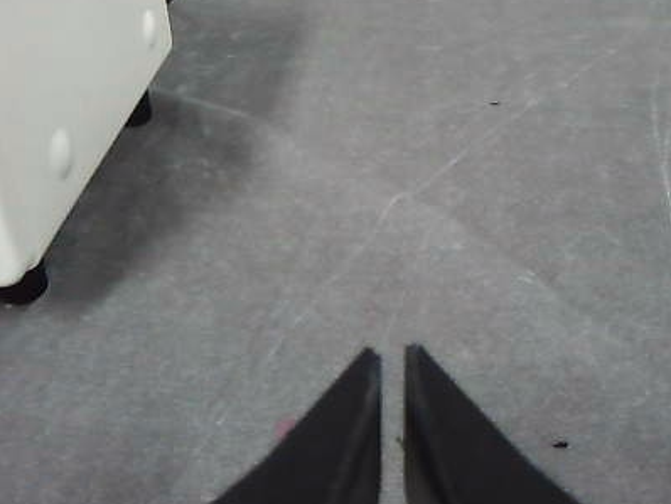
Estimate how far from the lens the point at (x=304, y=493) is.

0.081 m

the point at (x=498, y=142) vs the point at (x=375, y=484), which is further away

The point at (x=498, y=142)

The point at (x=375, y=484) from the point at (x=248, y=484), distance?

0.031 m

Which would the camera see as farther away: the point at (x=172, y=462) or the point at (x=471, y=181)?

The point at (x=471, y=181)

Depth to the point at (x=248, y=484), please.

0.083 m

What's the length of the vector from the point at (x=498, y=142) to the point at (x=172, y=462)?

0.239 m

Estimate depth: the point at (x=203, y=209).

0.358 m

